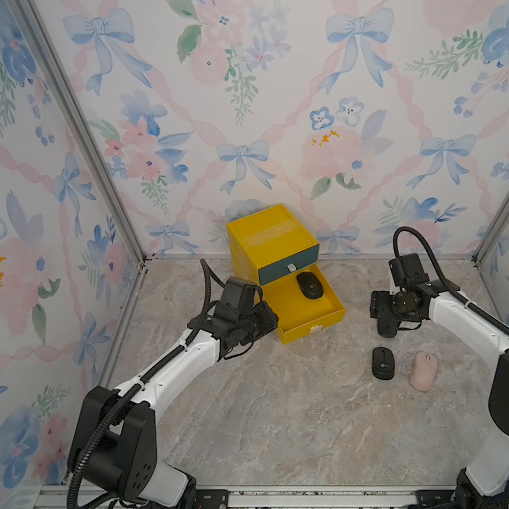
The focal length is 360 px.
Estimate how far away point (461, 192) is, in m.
1.075
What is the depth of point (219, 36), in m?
0.778
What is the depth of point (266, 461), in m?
0.825
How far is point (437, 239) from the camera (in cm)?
123.4
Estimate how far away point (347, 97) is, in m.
0.878
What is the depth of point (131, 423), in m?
0.431
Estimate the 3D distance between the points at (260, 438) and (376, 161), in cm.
80.4
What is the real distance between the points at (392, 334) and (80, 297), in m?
0.854
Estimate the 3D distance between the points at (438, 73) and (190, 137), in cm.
63.5
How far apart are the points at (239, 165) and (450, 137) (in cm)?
58.3
